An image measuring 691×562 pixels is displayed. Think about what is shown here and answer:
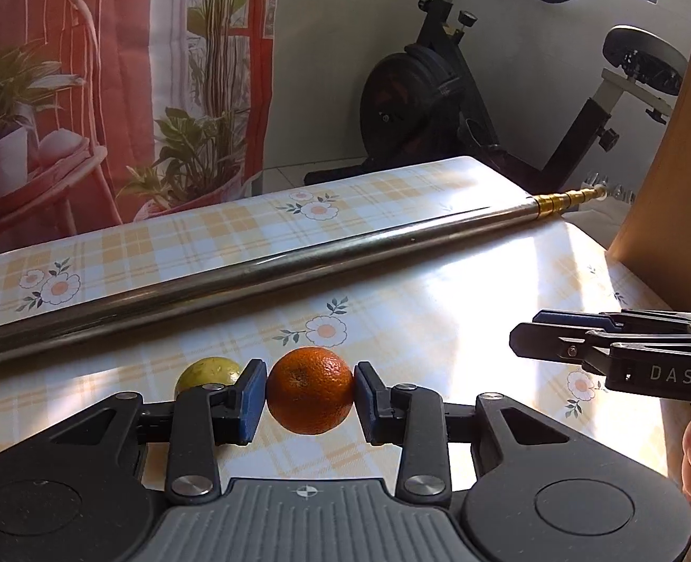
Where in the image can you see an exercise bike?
(447, 98)

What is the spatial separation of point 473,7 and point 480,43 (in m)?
0.132

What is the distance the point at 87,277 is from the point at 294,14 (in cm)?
118.8

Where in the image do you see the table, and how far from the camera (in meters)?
[447,299], 0.335 meters

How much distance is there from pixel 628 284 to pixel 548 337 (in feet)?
1.124

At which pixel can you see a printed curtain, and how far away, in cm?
(77, 50), 40.2 cm

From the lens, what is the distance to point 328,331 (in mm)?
289

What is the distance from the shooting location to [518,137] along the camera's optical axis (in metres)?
1.111

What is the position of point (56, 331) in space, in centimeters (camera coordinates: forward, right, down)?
(21.6, -19.6, 3.6)

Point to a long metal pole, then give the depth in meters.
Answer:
(235,272), 0.280 meters

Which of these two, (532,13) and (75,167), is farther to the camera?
(532,13)

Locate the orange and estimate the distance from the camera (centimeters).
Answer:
(309,390), 13.4 centimeters

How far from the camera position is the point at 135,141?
0.611m

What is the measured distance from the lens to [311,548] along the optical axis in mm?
47

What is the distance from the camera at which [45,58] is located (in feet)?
1.178

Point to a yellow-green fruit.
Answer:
[207,374]

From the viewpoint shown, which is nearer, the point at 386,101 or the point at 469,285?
the point at 469,285

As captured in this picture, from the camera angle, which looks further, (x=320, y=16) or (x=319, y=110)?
(x=319, y=110)

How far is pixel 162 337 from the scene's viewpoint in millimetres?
257

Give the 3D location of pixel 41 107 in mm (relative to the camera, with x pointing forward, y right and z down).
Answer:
(393, -422, -247)

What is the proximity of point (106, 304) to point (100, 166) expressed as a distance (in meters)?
0.456

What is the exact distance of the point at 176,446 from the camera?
70 mm

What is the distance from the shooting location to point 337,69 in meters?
1.297
